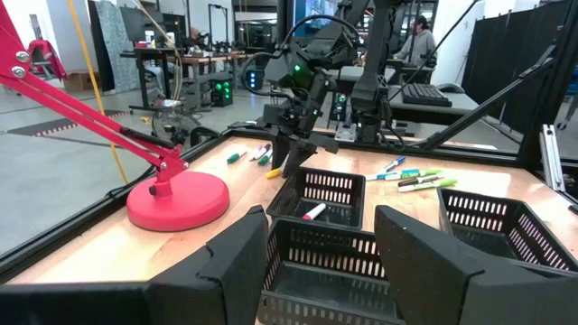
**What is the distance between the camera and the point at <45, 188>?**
About 2149 mm

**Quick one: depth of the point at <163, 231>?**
About 393 mm

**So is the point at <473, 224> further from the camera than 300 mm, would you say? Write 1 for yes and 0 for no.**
1

